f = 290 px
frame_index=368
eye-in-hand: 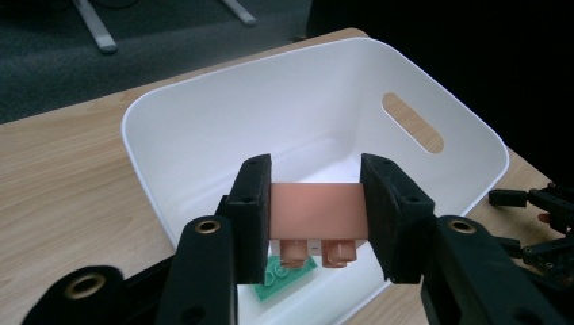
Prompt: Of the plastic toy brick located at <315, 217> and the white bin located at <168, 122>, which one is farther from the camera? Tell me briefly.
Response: The white bin, by depth.

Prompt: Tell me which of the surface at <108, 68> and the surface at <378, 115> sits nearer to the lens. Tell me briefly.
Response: The surface at <378, 115>, it seems.

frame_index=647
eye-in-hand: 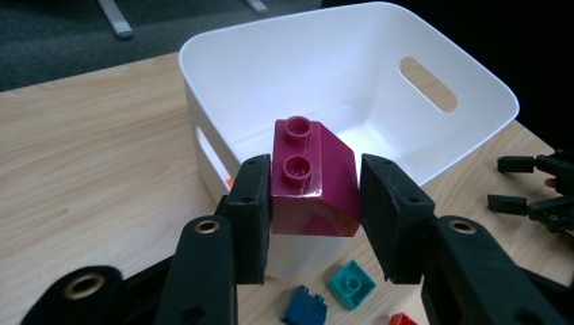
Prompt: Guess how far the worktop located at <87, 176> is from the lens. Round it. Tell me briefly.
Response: Its depth is about 12 inches.

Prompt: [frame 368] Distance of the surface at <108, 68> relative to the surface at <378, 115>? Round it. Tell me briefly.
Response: Looks like 52 inches.

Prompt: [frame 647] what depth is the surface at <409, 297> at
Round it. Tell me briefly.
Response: Maybe 11 inches.

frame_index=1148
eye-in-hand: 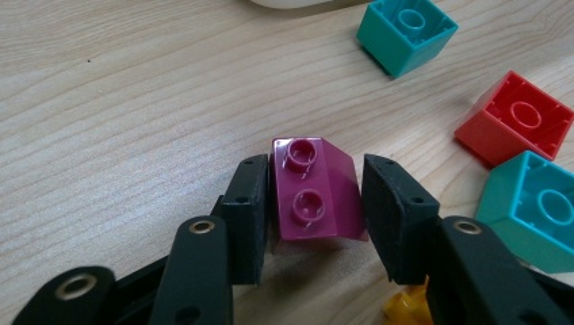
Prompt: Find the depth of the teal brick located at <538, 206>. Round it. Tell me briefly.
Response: The teal brick located at <538, 206> sits about 4 inches away.

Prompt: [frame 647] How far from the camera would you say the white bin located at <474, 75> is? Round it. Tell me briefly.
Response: 11 inches, roughly.

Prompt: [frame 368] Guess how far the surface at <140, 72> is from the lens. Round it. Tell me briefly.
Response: Approximately 50 inches.

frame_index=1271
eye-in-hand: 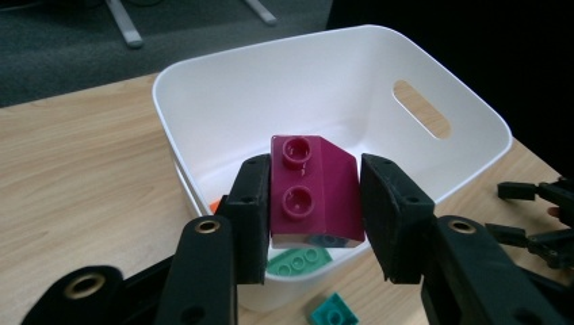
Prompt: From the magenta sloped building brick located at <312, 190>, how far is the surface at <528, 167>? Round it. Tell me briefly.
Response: It's about 20 inches.

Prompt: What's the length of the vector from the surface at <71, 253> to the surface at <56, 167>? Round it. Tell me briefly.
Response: approx 4 inches

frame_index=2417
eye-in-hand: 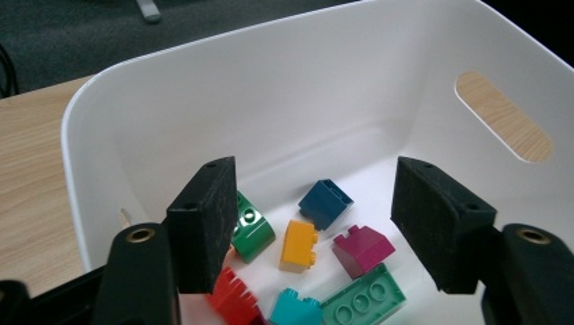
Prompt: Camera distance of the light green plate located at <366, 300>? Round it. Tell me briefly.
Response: It's roughly 9 inches from the lens.

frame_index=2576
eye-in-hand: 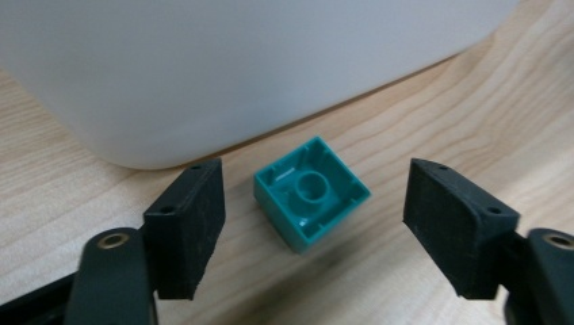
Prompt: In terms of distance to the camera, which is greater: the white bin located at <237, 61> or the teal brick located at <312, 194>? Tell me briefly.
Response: Probably the teal brick.

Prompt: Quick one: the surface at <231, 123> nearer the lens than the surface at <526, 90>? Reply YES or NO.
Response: YES

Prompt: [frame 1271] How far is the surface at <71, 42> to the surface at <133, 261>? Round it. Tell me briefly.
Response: Best guess: 58 inches.

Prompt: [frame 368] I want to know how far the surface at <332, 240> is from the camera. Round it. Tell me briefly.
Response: Approximately 4 inches.

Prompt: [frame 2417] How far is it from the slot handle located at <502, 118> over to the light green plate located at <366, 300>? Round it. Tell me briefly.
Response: Approximately 11 inches.

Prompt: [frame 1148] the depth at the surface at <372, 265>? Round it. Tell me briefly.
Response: That's 4 inches.

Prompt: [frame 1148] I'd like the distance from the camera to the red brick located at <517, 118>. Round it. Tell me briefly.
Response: It's roughly 5 inches from the lens.

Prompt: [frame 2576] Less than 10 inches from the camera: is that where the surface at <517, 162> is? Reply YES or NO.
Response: YES

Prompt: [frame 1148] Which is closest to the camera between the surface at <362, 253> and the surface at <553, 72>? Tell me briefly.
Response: Looks like the surface at <362, 253>.

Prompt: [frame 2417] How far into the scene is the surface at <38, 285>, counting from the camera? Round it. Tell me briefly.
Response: Looks like 8 inches.

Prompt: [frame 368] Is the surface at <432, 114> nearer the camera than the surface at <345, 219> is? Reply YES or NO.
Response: NO

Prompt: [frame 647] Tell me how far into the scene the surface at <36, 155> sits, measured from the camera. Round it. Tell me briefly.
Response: The depth is 12 inches.

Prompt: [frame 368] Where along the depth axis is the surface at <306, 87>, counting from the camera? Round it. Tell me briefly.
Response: I'd estimate 12 inches.

